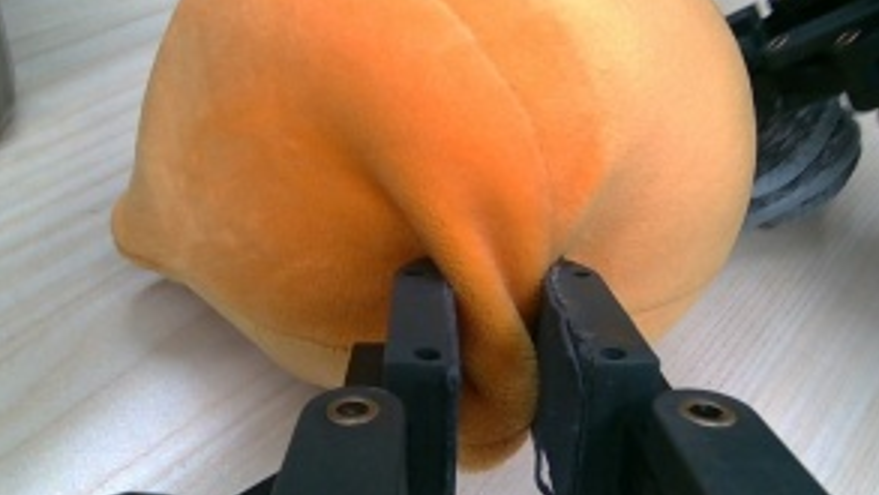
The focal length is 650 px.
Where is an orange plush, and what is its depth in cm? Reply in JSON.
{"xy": [451, 88], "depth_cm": 8.6}
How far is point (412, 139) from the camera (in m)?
0.087
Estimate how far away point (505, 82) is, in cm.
8.8
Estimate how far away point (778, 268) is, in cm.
22.8
